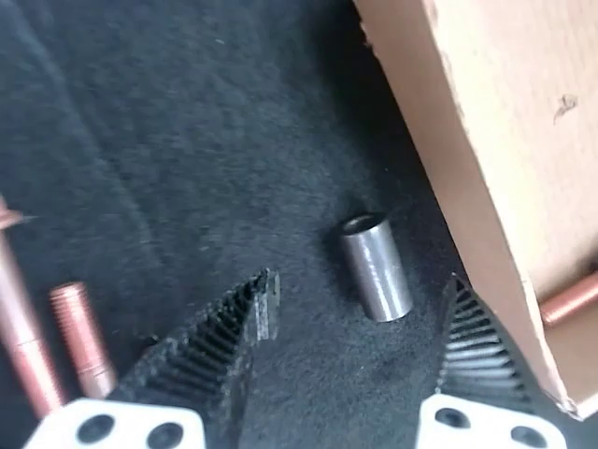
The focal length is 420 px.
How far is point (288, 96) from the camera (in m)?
0.156
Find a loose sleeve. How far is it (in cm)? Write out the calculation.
Pixel: (377, 267)
Edges: (360, 216), (391, 320)
Size in the image = sqrt((391 - 360)^2 + (320 - 216)^2) = 109 px
Physical size ≈ 4.3 cm
Depth = focal length * physical size / size in the image = 420 * 4.3 / 109 = 16.6 cm
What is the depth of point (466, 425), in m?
0.074
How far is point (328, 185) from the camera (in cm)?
16.6
